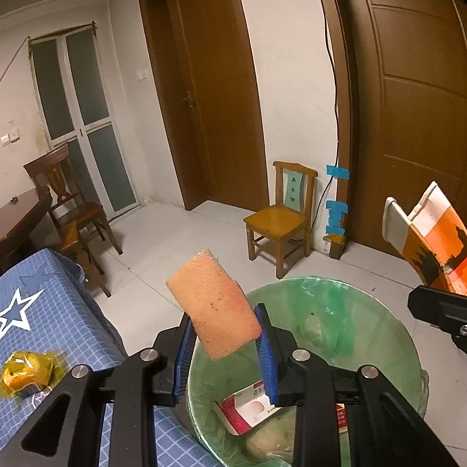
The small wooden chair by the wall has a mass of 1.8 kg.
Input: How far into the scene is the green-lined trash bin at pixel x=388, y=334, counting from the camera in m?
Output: 0.198
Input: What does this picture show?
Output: It shows a gripper holding a block over a lined bin in a room with wooden chairs and doors.
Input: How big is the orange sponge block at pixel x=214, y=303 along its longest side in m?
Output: 0.046
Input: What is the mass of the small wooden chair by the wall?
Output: 1.8 kg
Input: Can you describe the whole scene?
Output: A black gripper holds an orange-pink block above a bin lined with a green plastic bag, in a room with a pale tiled floor. A table with a blue patterned cloth is on the left, with a shiny yellow package on it. Wooden chairs and brown doors are in the background, and part of another black gripper with an orange-and-white item shows at the right.
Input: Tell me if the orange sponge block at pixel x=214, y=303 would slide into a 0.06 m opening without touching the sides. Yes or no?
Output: Yes.
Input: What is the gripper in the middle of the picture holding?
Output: An orange-pink, sponge-like block
